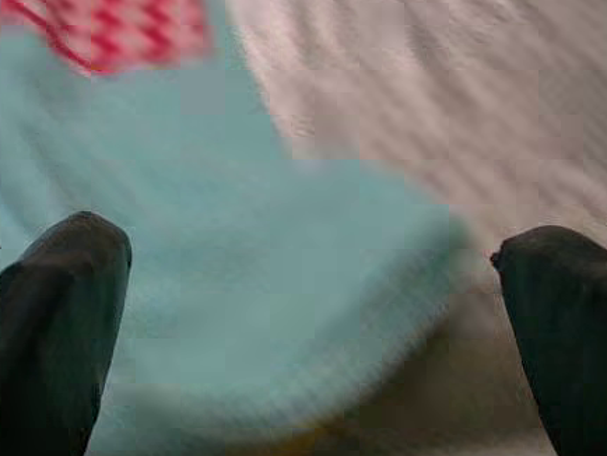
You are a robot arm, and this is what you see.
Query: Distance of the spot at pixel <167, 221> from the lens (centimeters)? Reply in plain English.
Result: Around 20.1 cm.
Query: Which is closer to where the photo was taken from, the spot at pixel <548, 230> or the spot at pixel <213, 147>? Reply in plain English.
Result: the spot at pixel <548, 230>
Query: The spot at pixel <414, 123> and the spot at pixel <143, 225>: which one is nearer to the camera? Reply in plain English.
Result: The spot at pixel <143, 225>, I think.
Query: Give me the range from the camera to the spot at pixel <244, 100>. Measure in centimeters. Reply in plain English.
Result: About 26.8 cm.
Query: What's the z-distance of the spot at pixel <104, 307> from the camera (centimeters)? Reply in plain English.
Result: 8.6 cm or so.
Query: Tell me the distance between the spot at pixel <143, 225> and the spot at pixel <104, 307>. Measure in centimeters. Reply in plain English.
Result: Close to 11.7 cm.
